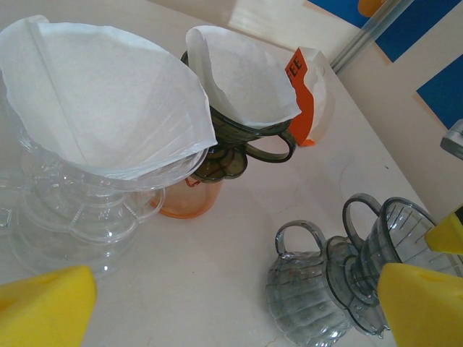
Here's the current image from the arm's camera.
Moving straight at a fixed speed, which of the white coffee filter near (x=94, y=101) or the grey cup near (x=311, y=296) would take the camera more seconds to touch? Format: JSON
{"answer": "the grey cup"}
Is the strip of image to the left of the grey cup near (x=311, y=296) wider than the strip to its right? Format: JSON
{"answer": "yes"}
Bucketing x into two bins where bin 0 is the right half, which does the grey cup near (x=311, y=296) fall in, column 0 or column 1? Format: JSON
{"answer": "column 0"}
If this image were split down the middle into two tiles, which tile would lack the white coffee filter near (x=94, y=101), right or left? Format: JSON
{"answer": "right"}
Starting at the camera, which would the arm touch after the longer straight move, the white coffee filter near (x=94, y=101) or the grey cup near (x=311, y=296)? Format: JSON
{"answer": "the grey cup"}
